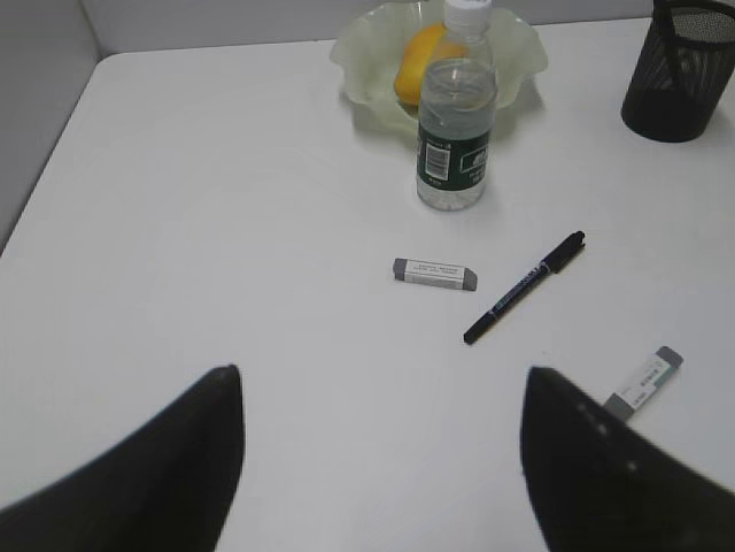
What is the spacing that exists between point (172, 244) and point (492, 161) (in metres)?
0.297

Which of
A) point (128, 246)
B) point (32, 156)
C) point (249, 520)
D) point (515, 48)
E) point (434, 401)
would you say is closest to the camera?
point (249, 520)

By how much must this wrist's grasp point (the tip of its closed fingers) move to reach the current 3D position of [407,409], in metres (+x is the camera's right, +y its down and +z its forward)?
(0.023, 0.066, 0.253)

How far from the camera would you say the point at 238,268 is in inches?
18.11

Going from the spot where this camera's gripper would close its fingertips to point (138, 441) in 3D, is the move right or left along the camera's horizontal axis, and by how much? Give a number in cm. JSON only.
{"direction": "left", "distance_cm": 3.8}

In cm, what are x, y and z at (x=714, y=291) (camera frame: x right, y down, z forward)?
(25.7, 2.6, 42.3)

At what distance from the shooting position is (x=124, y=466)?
80mm

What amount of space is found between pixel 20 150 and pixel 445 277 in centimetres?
39.9

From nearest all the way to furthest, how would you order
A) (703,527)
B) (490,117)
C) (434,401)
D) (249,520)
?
(703,527) < (249,520) < (434,401) < (490,117)

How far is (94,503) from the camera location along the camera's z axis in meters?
0.071

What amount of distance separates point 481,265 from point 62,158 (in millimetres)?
421

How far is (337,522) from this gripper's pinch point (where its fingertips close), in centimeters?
24.2

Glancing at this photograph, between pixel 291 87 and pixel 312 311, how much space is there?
303 millimetres

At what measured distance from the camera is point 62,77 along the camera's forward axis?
596 mm

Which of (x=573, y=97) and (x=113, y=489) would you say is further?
(x=573, y=97)

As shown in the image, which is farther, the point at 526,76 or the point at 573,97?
the point at 573,97

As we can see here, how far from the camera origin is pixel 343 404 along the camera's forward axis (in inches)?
14.86

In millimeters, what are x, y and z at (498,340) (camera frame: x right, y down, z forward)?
(94, 61, 404)

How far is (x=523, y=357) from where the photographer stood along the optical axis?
0.395 meters

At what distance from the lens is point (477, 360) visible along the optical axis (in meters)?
0.395

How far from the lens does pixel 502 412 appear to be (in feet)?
1.212

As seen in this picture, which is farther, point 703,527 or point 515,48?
point 515,48

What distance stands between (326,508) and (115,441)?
0.478 ft

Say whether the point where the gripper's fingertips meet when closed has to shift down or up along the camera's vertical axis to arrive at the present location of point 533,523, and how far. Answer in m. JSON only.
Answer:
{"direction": "down", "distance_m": 0.117}

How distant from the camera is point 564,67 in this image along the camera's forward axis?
24.62 inches

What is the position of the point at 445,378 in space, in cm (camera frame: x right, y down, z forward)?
(5.3, 8.4, 38.7)

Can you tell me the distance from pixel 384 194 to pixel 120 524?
1.478 ft
